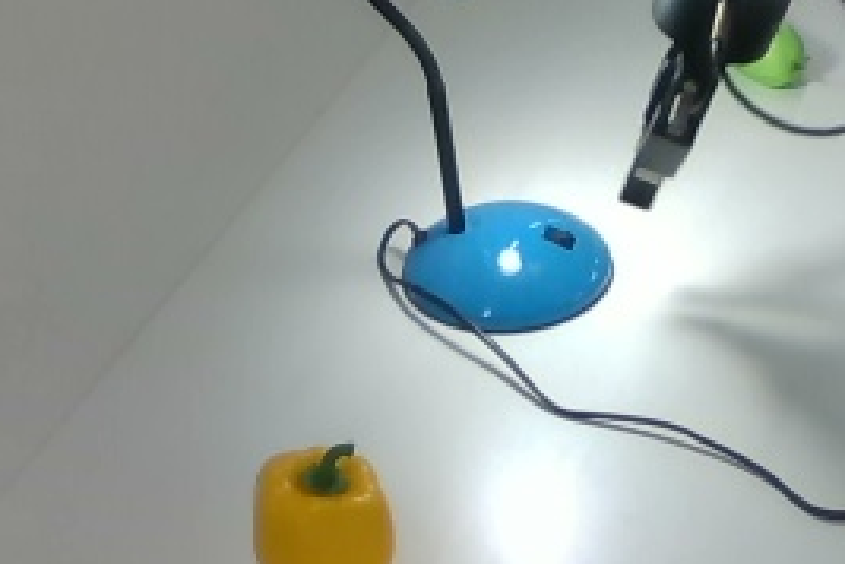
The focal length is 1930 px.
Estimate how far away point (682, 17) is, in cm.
110.3
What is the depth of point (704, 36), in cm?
110.3
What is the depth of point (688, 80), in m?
1.12
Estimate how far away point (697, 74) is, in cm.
111.8
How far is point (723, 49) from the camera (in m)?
1.11
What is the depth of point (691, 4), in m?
1.10
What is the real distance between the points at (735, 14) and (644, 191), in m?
0.15
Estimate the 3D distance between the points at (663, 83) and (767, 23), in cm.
7.7
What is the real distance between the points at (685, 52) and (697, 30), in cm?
1.7
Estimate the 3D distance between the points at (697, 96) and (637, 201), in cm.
10.5
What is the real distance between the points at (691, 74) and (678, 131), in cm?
3.4
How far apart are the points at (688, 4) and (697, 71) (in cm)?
4.1
